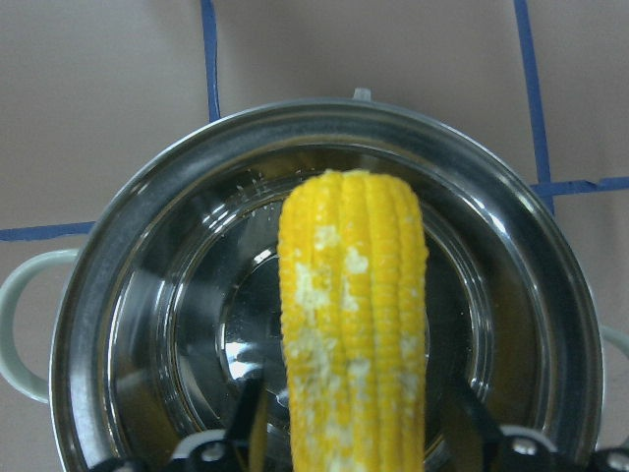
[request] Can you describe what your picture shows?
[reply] A yellow corn cob is seen from above over a shiny round metal vessel on a light surface marked with blue lines.
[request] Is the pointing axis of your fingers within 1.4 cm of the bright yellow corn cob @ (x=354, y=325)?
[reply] no
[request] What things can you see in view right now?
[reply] I can see a yellow corn cob, a round shiny metal vessel, pale curved handles, a light surface with blue lines, and dark gripper parts at the bottom edge.
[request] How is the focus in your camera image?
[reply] The image is a bit soft, with the gripper parts at the bottom edge looking blurry.
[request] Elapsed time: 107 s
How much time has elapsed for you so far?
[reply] 107 seconds
